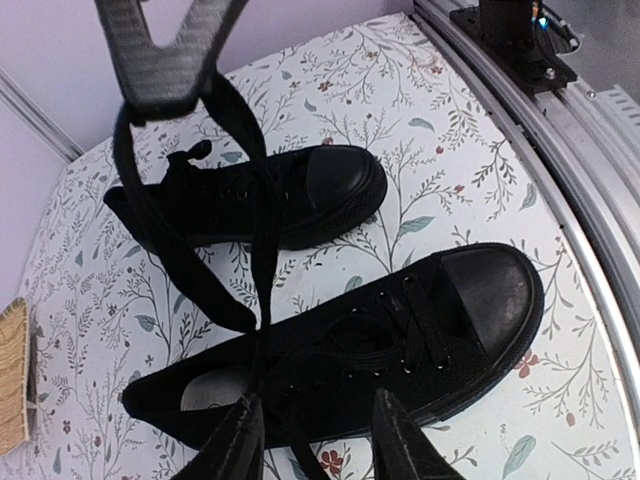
* **lateral correction for the metal rail at (560, 130):** 21.2 centimeters right
* **TCP approach distance the metal rail at (560, 130):** 19.1 centimeters
* **wrist frame vert delta from the gripper axis to the metal rail at (560, 130):** 6.8 centimeters up
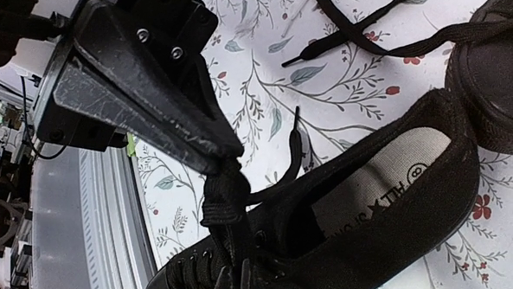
* **lateral correction for the bunched knot at (227, 197):** 0.4 centimeters left
* **TCP approach distance the bunched knot at (227, 197):** 0.7 centimeters
* **wrist frame vert delta from the gripper axis to the bunched knot at (227, 197):** 3.1 centimeters up
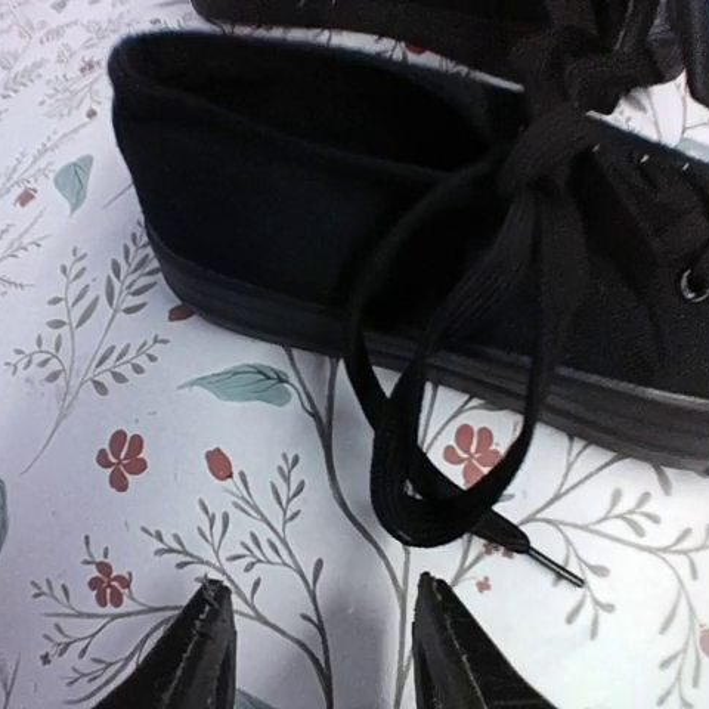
* **lateral correction for the knot at (550, 130):** 4.0 centimeters right
* **TCP approach distance the knot at (550, 130):** 2.6 centimeters
* **wrist frame vert delta from the gripper axis to the knot at (550, 130):** 8.8 centimeters up
